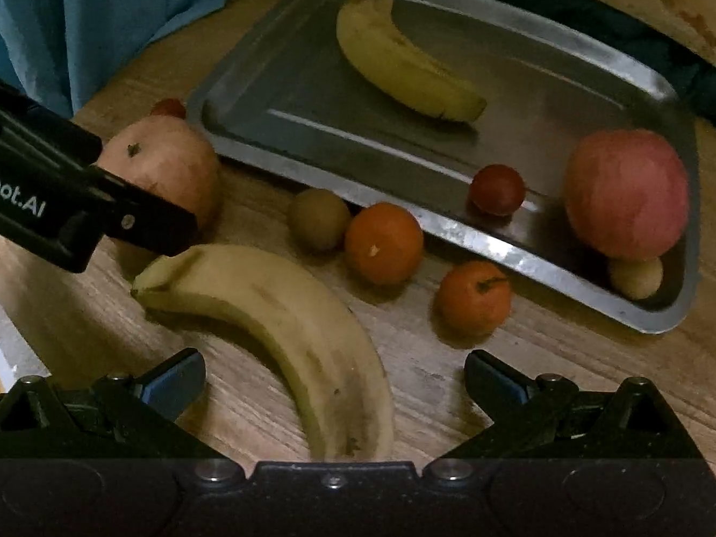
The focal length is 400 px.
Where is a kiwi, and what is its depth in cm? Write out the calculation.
Position in the image: (319, 217)
Edges: (305, 248), (329, 190)
Apparent size = √((329 - 305)² + (248 - 190)²) = 63 px
Real size ≈ 2.7 cm
Depth = focal length × real size / apparent size = 400 × 2.7 / 63 = 17.1 cm
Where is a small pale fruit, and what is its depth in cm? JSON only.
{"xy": [636, 277], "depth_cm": 14.1}
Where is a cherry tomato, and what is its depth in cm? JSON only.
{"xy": [496, 188], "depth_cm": 16.8}
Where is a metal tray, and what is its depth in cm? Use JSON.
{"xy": [534, 258], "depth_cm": 15.8}
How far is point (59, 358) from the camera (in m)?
0.170
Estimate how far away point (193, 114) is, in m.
0.215
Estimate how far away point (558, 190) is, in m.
0.181
